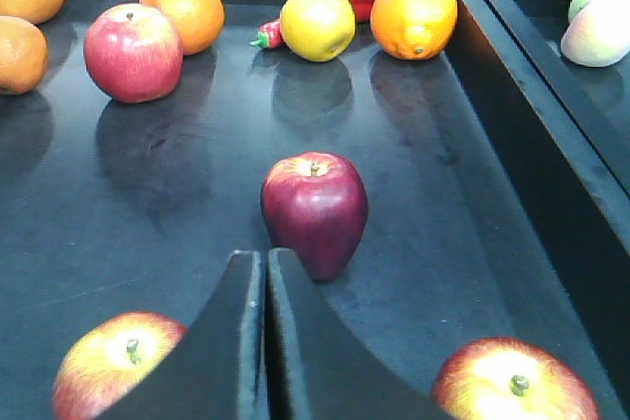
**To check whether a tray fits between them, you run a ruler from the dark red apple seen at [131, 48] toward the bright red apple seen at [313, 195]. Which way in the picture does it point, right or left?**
Right.

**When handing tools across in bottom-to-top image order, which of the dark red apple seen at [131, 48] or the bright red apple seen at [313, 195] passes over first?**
The bright red apple.

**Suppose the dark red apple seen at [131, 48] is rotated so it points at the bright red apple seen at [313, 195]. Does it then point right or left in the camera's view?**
Right.

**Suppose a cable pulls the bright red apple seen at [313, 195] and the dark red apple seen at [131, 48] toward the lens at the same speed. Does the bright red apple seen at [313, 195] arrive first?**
Yes.

